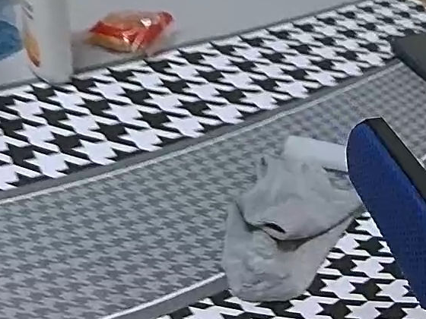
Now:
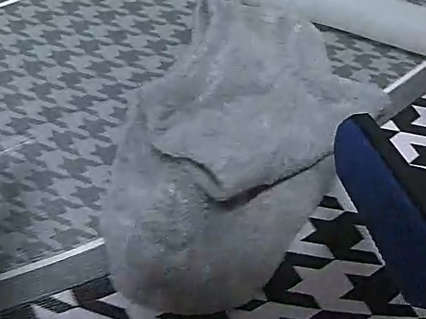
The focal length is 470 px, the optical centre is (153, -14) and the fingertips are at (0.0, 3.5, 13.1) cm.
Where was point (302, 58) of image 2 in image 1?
[317, 182]
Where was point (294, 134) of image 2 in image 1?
[317, 215]
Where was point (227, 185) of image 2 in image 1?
[286, 234]
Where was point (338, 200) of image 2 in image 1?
[341, 249]
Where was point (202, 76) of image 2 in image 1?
[269, 189]
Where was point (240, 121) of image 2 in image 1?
[290, 208]
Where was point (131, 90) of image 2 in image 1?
[227, 204]
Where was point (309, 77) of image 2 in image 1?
[322, 190]
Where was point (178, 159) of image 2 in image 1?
[260, 227]
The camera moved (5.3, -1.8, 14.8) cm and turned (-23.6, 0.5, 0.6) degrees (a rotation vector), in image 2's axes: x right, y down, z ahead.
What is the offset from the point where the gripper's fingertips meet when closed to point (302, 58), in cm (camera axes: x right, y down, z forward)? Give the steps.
In image 1: (317, 182)
Lens distortion: too large to triangulate
Depth ~ 14.6 cm
Right of the camera ~ 4.8 cm
Down from the camera ~ 2.3 cm
From the fingertips = (right, down, depth) - fingertips = (4.8, 2.3, 14.6) - (0.0, 3.5, 13.1) = (4.8, -1.2, 1.5) cm
Between the fingers? no
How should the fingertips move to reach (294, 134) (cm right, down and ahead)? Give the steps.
In image 1: (317, 215)
Lens distortion: too large to triangulate
Depth ~ 12.7 cm
Right of the camera ~ 4.1 cm
Down from the camera ~ 4.3 cm
From the fingertips = (right, down, depth) - fingertips = (4.1, 4.3, 12.7) - (0.0, 3.5, 13.1) = (4.1, 0.8, -0.4) cm
Between the fingers? maybe
